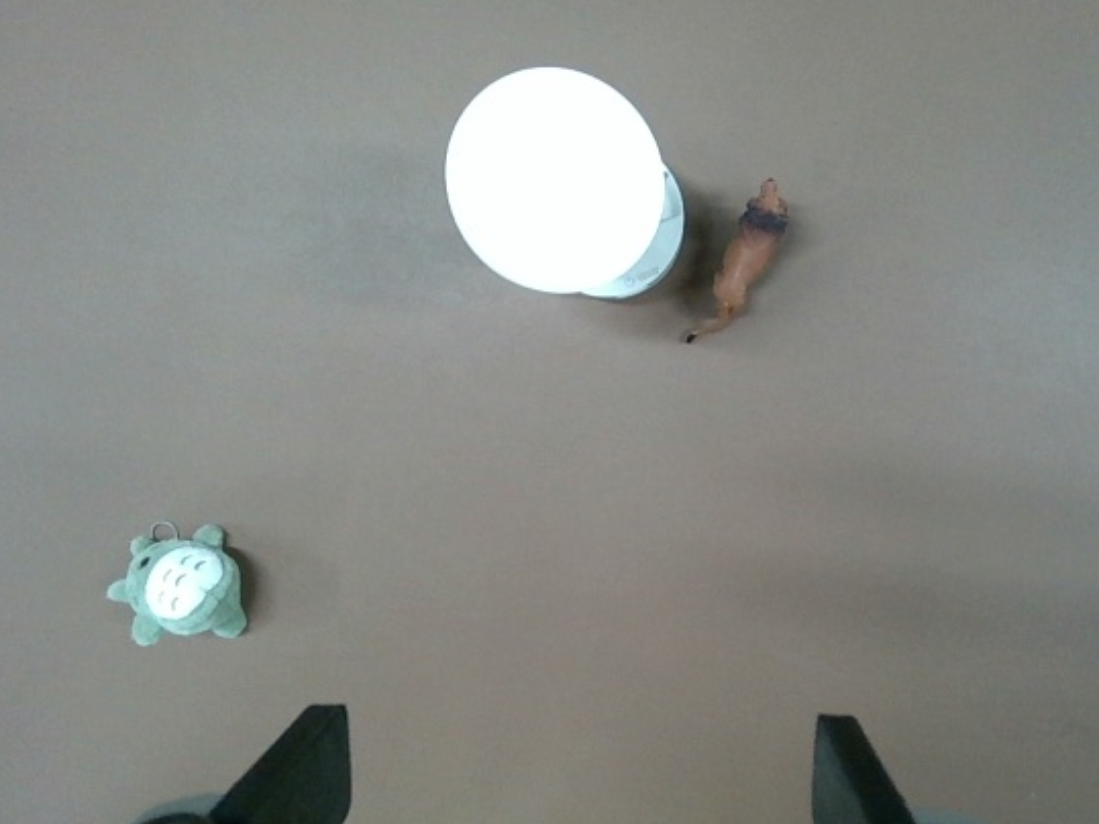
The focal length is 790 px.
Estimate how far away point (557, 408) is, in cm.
65.7
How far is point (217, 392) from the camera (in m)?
0.67
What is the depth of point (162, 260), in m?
0.66
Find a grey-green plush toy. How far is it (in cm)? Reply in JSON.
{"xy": [180, 584], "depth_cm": 63.4}
